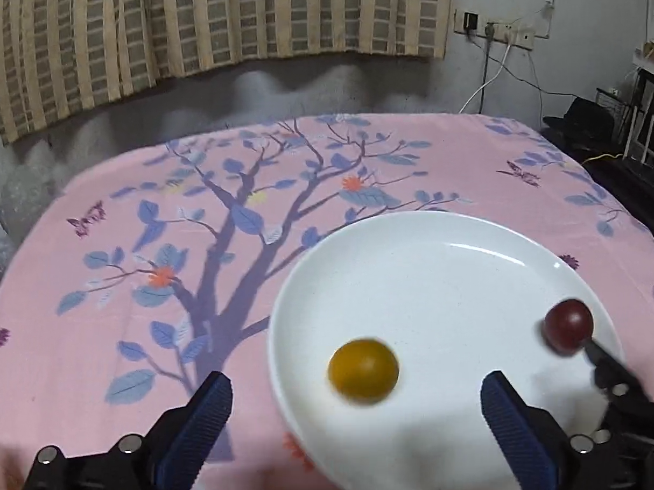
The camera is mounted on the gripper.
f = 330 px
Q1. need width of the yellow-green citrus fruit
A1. about 1.5 inches

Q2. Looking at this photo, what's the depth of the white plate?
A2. about 10.8 inches

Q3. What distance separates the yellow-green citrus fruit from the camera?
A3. about 6.9 inches

